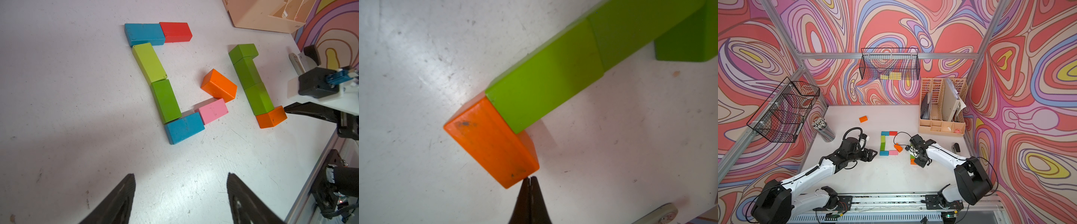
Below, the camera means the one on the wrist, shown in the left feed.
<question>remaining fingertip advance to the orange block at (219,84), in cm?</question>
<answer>Approximately 15.5 cm.</answer>
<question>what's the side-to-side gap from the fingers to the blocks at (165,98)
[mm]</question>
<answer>22 mm to the left.</answer>
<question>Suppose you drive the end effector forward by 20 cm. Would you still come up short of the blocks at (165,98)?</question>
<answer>No.</answer>
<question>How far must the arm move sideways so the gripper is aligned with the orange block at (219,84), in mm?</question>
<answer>71 mm to the right.</answer>
